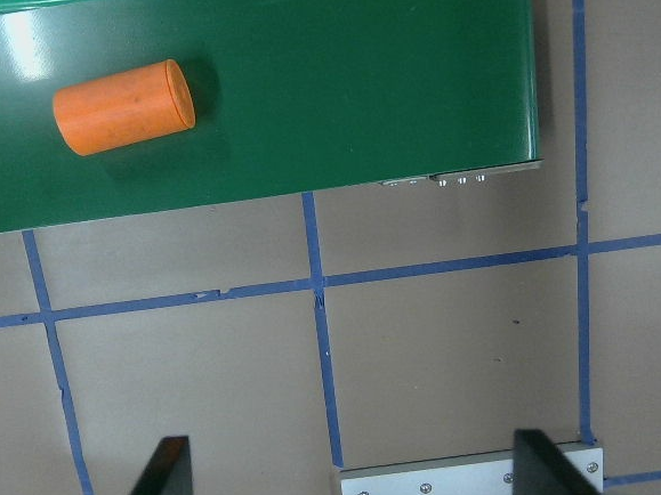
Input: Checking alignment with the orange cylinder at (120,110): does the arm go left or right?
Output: For the orange cylinder at (120,110), it's left.
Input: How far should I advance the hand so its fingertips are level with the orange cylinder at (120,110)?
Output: I'd say 20.6 centimetres.
